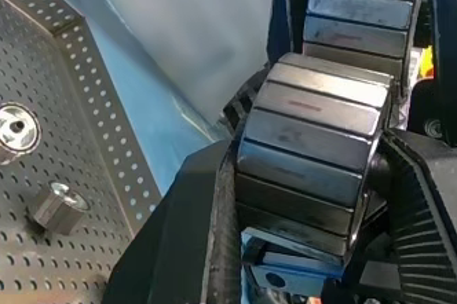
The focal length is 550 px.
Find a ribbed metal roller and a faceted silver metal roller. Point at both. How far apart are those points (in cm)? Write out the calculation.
Ribbed metal roller: pixel (317, 118), depth ~ 9.4 cm
Faceted silver metal roller: pixel (4, 132), depth ~ 35.7 cm
Gap across the image ~ 17.9 cm
Depth gap = 35.7 - 9.4 = 26.3 cm
Total distance = sqrt(gap across the image**2 + depth gap**2) = sqrt(17.9**2 + 26.3**2) = 31.8 cm
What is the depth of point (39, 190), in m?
0.413
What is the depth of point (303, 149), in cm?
9.3
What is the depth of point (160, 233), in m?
0.074
